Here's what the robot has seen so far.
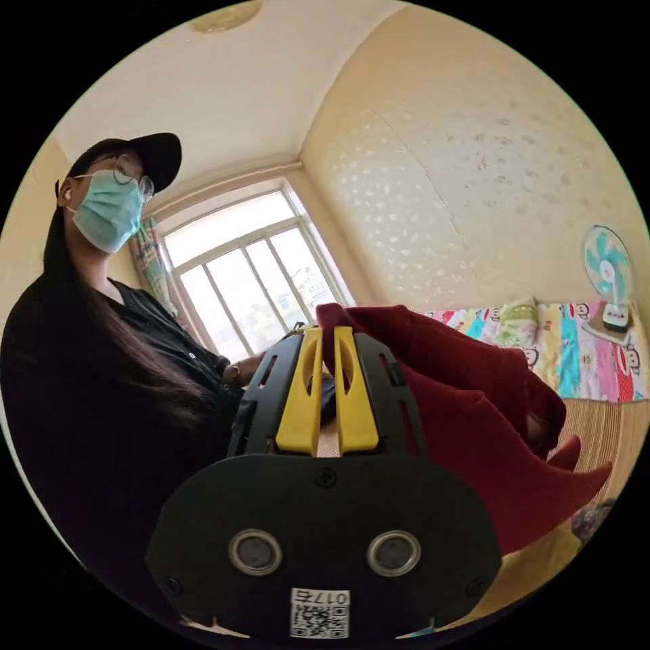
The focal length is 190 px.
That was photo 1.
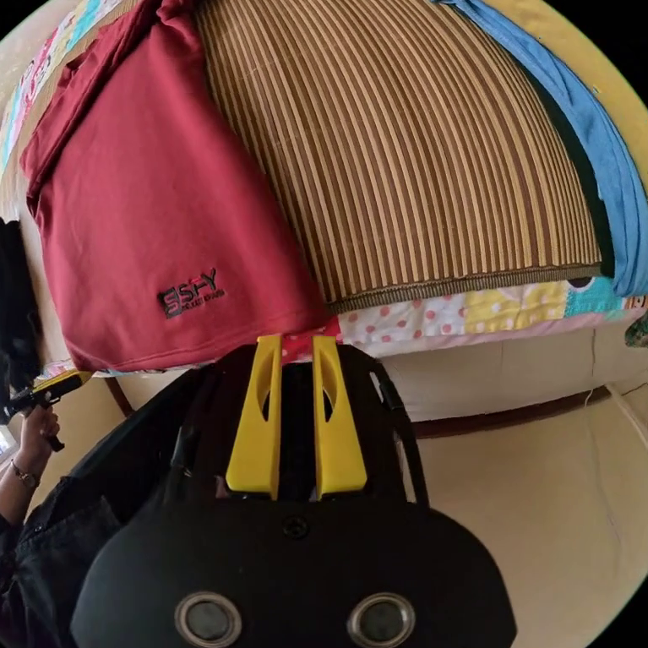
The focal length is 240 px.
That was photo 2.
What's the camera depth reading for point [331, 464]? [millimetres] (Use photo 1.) approx. 48mm
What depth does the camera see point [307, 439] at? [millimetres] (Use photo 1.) approx. 61mm
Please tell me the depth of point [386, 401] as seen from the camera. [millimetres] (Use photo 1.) approx. 73mm
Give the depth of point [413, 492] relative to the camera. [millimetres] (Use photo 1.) approx. 39mm
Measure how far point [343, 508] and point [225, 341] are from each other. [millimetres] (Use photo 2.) approx. 183mm
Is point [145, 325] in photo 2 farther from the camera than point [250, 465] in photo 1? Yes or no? yes
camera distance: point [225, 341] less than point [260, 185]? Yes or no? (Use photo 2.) no
